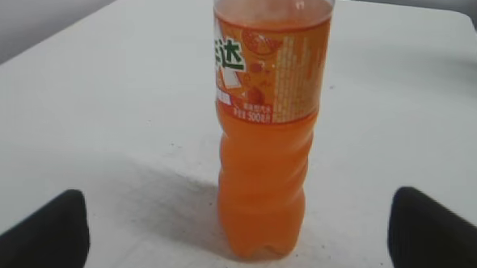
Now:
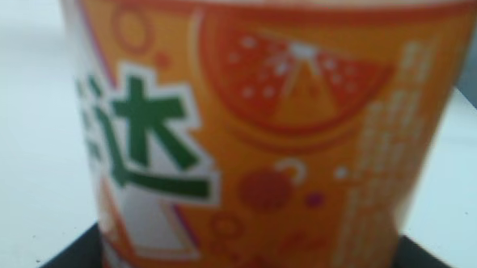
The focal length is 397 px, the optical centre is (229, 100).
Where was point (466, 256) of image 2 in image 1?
[430, 169]
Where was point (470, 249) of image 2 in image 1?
[434, 166]
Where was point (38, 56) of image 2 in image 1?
[173, 33]
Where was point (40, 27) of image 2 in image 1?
[172, 12]
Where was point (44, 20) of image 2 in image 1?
[175, 7]
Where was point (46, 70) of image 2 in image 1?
[178, 43]
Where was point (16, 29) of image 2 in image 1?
[158, 13]
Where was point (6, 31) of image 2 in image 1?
[151, 14]
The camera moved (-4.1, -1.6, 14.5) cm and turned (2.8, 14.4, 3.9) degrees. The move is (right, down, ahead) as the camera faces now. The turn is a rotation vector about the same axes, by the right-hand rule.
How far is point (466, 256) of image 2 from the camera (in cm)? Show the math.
Same point in image 1: (430, 169)
Lens distortion: small
With the camera's turn undone = (430, 169) rotated by (-2.8, -14.4, -3.9) degrees = (322, 173)
Shift in x = 322 - 466 = -144 px
Pixels from centre = 322 - 229 = 93 px
Depth = (focal length * move right - pixels from centre * move ahead) / shift = (397 * (-4.1) - 93 * 14.5) / (-144) = (-1627.7 - 1348.5) / (-144) = -2976.2 / (-144) = 20.7 cm
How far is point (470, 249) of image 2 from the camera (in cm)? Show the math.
Same point in image 1: (434, 166)
Lens distortion: small
With the camera's turn undone = (434, 166) rotated by (-2.8, -14.4, -3.9) degrees = (325, 170)
Shift in x = 325 - 470 = -145 px
Pixels from centre = 325 - 229 = 96 px
Depth = (focal length * move right - pixels from centre * move ahead) / shift = (397 * (-4.1) - 96 * 14.5) / (-145) = (-1627.7 - 1392) / (-145) = -3019.7 / (-145) = 20.8 cm
